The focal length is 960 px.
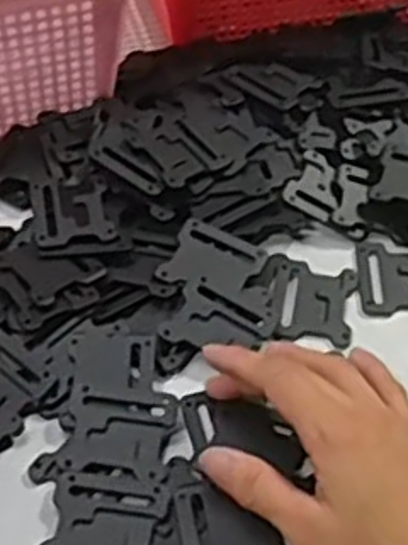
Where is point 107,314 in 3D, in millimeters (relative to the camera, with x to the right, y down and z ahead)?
(-50, 22, 511)

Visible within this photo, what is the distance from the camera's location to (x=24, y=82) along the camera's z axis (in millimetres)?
584

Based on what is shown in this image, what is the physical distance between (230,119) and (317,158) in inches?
2.30

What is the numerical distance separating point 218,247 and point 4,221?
129 mm

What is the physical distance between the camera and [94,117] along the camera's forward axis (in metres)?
0.59

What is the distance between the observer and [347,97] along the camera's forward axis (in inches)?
23.83

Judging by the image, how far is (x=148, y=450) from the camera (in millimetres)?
459

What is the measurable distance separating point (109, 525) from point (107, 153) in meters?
0.22

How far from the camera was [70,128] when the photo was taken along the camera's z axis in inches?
23.23

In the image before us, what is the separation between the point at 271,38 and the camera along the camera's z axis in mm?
627

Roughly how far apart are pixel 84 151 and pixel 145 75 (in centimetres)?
9.9

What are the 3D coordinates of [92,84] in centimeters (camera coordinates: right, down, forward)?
(-7.1, -12.0, 60.1)

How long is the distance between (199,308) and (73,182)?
4.71 inches

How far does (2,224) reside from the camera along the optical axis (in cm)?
56.0

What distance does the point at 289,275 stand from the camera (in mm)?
540

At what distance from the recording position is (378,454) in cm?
40.3

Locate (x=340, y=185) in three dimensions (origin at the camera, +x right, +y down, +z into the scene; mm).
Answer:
(81, -52, 567)
